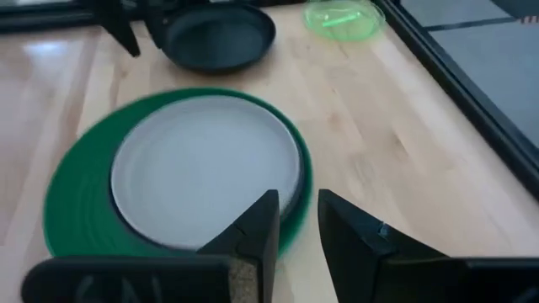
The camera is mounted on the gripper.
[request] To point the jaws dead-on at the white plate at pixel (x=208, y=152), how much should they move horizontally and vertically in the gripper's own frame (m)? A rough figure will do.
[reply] You'd move 0.08 m to the left and 0.05 m down.
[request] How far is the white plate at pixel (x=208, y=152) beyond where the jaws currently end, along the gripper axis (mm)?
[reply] Looks like 187 mm.
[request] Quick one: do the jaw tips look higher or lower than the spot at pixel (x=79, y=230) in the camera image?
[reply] The jaw tips are higher in the camera image.
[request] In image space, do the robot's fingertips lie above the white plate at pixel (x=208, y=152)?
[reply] No.
